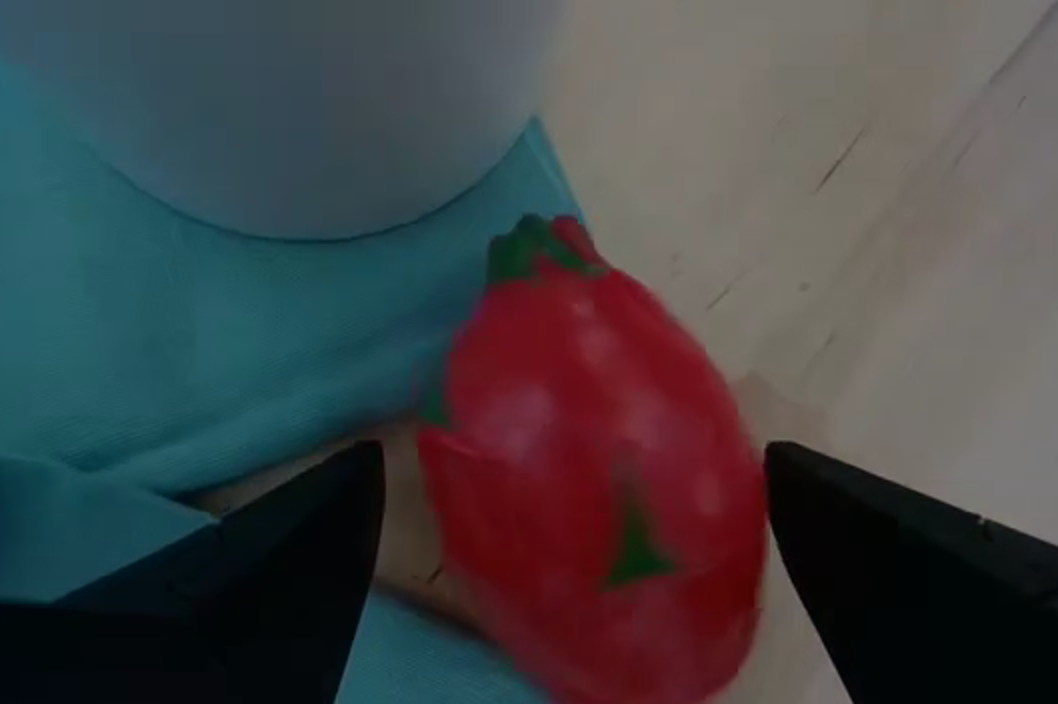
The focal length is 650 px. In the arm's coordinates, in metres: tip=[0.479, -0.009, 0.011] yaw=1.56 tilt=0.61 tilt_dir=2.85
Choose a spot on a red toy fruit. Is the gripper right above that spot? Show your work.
Red toy fruit: pixel (597, 499)
Spot straight below the gripper: (579, 480)
Gap right in the image: about -0.006 m (measured parallel to the ground, though from here the point appears right of the landing spot)
Gap up in the image: about -0.004 m
Image right, in the arm's axes = (cos(yaw), sin(yaw)) = (cos(1.56), sin(1.56)) = (0.011, 1.000)
Image up, in the arm's axes = (-sin(yaw), cos(yaw)) = (-1.000, 0.011)
Move = gap right * image right + gap up * image up = -0.006 * (0.011, 1.000) + (-0.004) * (-1.000, 0.011) = (0.004, -0.006) m
Target = tip + move = (0.479, -0.009) + (0.004, -0.006) = (0.483, -0.015) m
Length of the move = sqrt(0.004^2 + (-0.006)^2) = 0.007 m
Lined up (within 0.02 m)? 0.007 < 0.02, so yes
